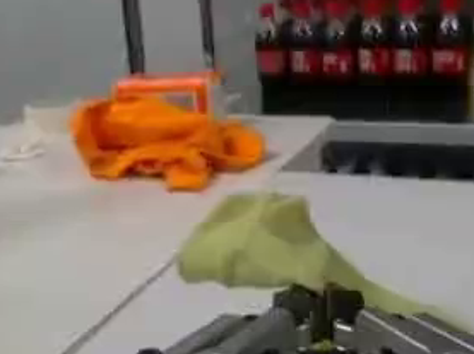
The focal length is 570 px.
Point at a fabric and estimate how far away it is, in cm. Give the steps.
Location: (139, 137)
Endpoints: (71, 129), (262, 158)
Size in the image = √((262 - 71)² + (158 - 129)²) = 193 px
Real size ≈ 24.3 cm
Depth = focal length · real size / size in the image = 570 · 24.3 / 193 = 71.8 cm
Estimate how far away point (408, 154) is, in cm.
133.1
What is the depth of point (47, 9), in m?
2.05
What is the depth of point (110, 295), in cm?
40.0
